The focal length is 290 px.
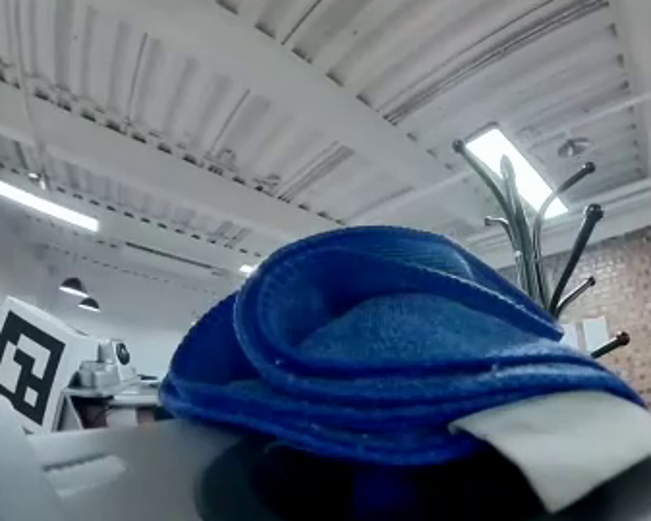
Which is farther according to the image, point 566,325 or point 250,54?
point 566,325

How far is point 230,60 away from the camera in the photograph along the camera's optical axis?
125.1cm

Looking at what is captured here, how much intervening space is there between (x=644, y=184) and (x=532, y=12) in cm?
156.6

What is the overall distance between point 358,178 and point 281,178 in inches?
27.43

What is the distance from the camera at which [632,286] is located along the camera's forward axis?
149.5 centimetres

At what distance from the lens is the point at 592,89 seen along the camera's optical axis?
110.4 cm

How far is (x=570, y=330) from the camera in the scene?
6.209 feet

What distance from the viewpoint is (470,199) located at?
2277 millimetres

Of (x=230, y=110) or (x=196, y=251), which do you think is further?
(x=196, y=251)

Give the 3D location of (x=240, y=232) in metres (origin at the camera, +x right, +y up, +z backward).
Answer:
(-1.114, 0.354, -3.898)

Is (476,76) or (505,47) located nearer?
(505,47)

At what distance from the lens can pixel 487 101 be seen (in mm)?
1446

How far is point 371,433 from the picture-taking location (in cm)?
6.3

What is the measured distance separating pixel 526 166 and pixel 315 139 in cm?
147.7

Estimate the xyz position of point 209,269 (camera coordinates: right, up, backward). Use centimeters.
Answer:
(-172.0, -13.7, -441.7)

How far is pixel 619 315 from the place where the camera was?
1558 millimetres

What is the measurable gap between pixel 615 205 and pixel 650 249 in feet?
1.714

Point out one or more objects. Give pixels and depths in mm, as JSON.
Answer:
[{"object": "cloth", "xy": [377, 375], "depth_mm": 64}, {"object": "rack", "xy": [536, 232], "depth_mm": 397}]
